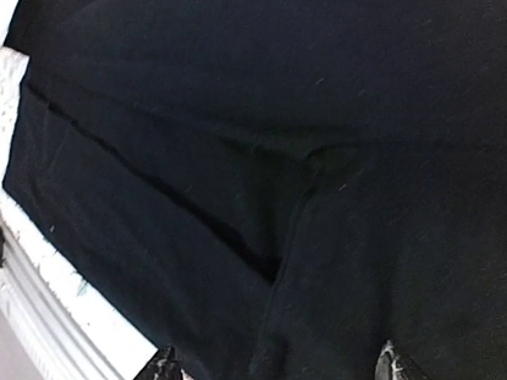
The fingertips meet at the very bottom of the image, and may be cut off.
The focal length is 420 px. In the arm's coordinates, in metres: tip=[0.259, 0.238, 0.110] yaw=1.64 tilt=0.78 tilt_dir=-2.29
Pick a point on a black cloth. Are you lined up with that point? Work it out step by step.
Black cloth: pixel (307, 158)
Where the gripper would land, going straight down: (401, 282)
Offset right in the image ≈ -0.045 m
Offset up in the image ≈ 0.057 m
Image right, in the arm's axes = (cos(yaw), sin(yaw)) = (cos(1.64), sin(1.64)) = (-0.069, 0.998)
Image up, in the arm's axes = (-sin(yaw), cos(yaw)) = (-0.998, -0.069)
Move = offset right × image right + offset up × image up = -0.045 × (-0.069, 0.998) + 0.057 × (-0.998, -0.069) = (-0.054, -0.049) m
Target = tip + move = (0.259, 0.238) + (-0.054, -0.049) = (0.205, 0.189) m
Distance to move = √((-0.054)² + (-0.049)²) = 0.073 m
Lined up (within 0.02 m)? 0.073 ≥ 0.02, so no
